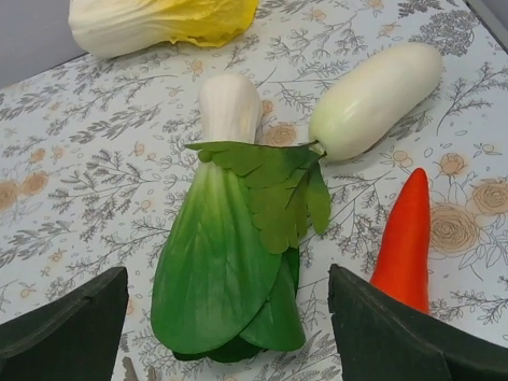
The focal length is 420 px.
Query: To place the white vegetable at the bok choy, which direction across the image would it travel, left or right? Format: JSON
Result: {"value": "left"}
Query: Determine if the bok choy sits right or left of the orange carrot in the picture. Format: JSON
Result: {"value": "left"}
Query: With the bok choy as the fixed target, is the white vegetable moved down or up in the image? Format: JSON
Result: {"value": "down"}
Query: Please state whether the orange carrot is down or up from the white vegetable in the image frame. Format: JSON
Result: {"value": "down"}
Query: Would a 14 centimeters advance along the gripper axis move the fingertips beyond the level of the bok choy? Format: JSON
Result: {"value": true}
